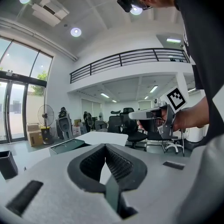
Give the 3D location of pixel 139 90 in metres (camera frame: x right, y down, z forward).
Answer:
(2.085, -1.563, 4.673)

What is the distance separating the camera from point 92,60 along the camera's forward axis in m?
3.12

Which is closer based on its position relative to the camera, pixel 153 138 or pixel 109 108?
pixel 153 138

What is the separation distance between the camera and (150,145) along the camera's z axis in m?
1.89

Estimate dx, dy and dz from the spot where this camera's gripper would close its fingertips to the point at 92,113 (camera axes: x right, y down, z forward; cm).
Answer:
(-184.8, 10.1, 614.2)

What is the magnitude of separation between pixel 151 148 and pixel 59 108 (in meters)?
4.47

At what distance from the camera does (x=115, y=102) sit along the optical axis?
7.18 metres

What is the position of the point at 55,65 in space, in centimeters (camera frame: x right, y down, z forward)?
(-317.0, -274.3, 251.1)

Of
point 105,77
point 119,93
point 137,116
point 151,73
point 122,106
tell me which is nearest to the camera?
point 137,116

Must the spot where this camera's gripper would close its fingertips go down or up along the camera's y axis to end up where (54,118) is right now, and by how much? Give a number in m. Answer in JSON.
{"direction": "down", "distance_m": 0.287}

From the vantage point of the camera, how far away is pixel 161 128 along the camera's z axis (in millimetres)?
190

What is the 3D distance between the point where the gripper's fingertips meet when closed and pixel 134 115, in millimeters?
143

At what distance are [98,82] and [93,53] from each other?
2271 mm

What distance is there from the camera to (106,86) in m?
3.88

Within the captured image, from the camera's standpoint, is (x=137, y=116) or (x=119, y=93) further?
(x=119, y=93)

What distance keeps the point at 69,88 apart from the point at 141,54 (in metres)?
4.23

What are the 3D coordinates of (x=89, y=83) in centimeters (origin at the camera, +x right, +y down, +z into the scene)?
(-110.3, -141.6, 294.9)

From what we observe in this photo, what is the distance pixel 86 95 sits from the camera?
5298 millimetres

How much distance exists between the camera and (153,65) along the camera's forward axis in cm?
204.7

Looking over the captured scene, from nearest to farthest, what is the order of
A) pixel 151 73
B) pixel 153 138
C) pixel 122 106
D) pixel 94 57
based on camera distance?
pixel 153 138 < pixel 151 73 < pixel 94 57 < pixel 122 106

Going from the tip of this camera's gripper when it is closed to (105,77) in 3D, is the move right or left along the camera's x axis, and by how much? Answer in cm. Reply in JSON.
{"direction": "left", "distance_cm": 24.6}

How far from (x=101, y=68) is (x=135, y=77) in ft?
5.78

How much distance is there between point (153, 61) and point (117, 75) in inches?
68.39

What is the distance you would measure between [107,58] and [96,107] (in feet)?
16.02

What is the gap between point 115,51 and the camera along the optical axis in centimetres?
268.1

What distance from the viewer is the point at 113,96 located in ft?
18.96

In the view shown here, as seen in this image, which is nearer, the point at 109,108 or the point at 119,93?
the point at 119,93
